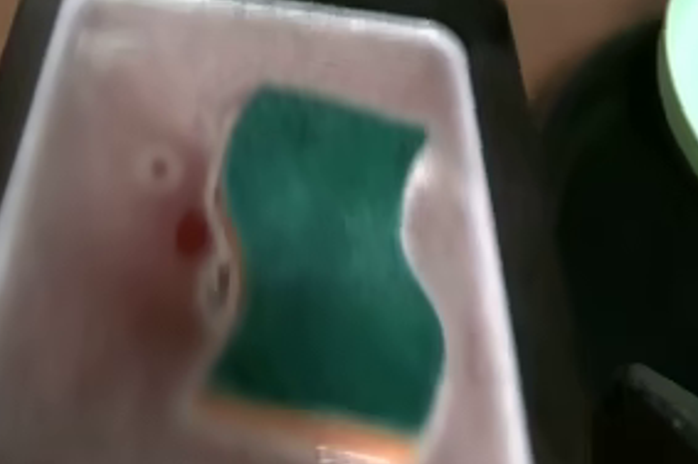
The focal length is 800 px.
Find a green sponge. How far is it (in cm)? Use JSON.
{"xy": [334, 354], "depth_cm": 24.9}
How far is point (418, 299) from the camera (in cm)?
26.5
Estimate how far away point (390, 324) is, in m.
0.26
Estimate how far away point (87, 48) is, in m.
0.31
